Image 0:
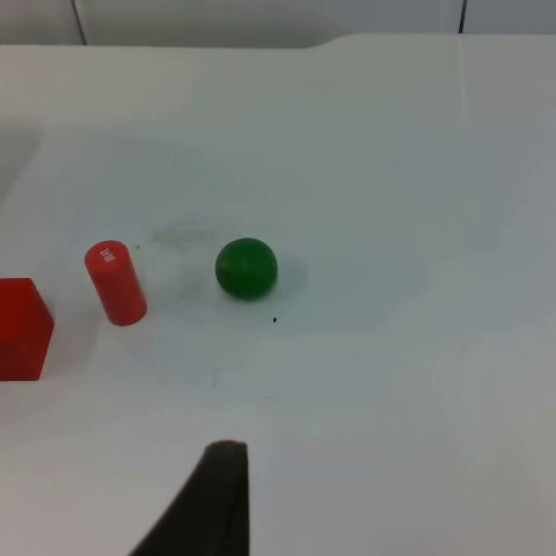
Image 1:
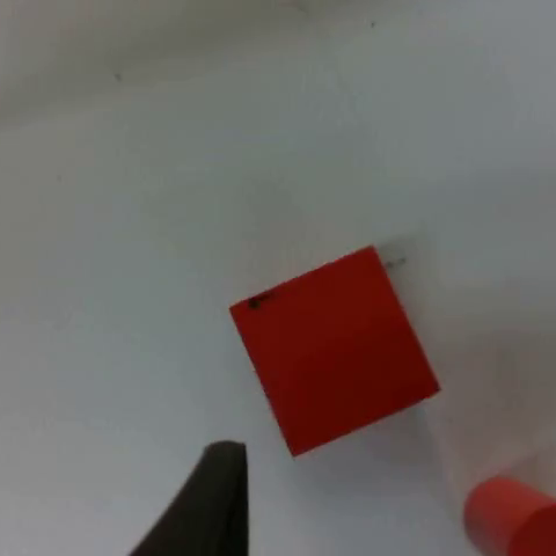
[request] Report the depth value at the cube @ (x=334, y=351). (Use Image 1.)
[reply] Roughly 8.4 inches
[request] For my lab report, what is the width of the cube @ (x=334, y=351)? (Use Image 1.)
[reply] Roughly 1.9 inches
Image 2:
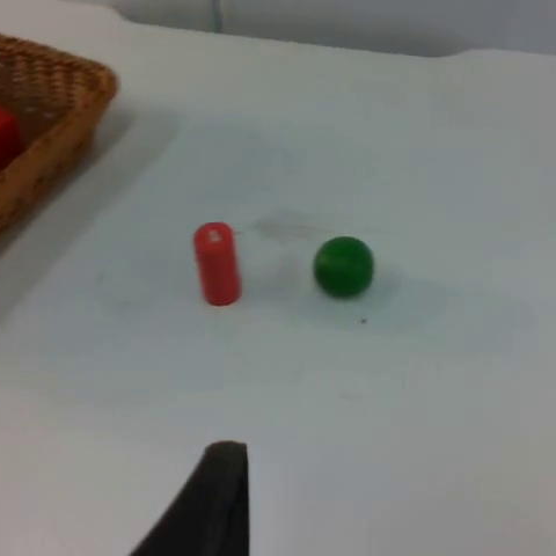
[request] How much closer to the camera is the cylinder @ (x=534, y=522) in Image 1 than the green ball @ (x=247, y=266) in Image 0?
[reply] 11.7 inches
